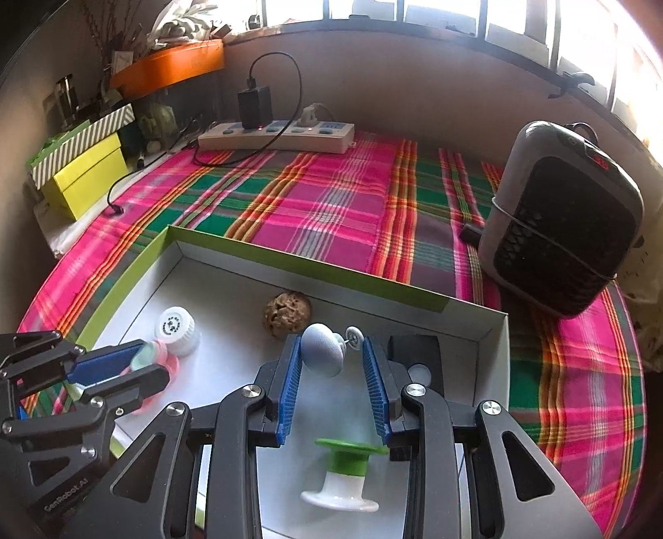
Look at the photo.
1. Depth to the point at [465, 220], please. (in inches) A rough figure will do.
9 in.
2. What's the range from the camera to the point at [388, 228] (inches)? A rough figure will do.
8 in.
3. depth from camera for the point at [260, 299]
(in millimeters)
166 mm.
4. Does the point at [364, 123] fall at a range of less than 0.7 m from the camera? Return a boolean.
True
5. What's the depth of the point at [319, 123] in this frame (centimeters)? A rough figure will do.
34 cm.
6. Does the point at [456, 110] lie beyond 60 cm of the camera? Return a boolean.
False
